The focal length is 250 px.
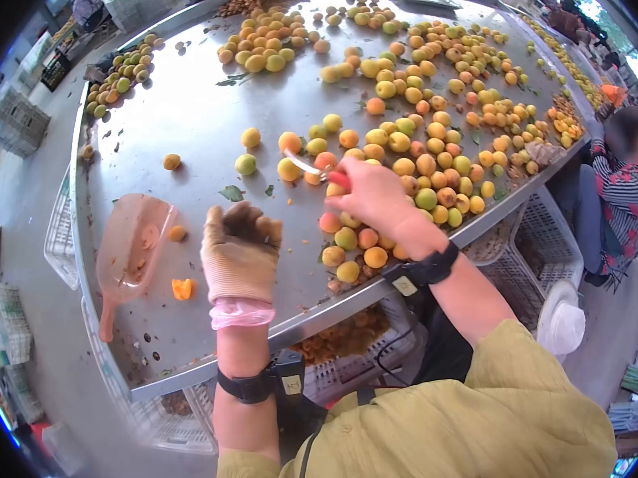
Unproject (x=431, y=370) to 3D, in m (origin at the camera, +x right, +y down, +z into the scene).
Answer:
(0.209, 0.249, 0.379)

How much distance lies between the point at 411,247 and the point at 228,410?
30.0 centimetres

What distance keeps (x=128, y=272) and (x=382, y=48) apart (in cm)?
82.8

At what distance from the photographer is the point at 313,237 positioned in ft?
1.342

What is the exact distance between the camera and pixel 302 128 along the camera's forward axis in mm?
442

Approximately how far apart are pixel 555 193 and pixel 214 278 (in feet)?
3.651

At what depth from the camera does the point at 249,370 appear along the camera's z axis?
0.228m

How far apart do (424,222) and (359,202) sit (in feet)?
0.279

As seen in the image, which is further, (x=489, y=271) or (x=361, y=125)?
(x=489, y=271)

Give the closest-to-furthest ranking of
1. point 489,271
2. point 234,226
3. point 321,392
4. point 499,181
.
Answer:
point 234,226, point 499,181, point 321,392, point 489,271

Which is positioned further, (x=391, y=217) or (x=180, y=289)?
(x=180, y=289)

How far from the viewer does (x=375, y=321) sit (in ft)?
2.192

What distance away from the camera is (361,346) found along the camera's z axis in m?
0.665

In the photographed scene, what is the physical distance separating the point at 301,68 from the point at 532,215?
106.2 cm

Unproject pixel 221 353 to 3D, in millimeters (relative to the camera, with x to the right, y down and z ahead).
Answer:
(-108, 125, 233)

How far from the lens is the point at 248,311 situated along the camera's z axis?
230 mm

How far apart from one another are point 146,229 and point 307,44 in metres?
0.583

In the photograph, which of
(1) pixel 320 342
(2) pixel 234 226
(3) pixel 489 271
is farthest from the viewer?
(3) pixel 489 271

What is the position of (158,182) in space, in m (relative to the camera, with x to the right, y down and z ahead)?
(-0.327, -0.114, 0.411)

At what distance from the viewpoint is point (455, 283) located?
267 millimetres

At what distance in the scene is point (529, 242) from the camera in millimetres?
827

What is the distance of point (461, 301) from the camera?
0.873 feet

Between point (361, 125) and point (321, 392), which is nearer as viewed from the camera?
point (361, 125)
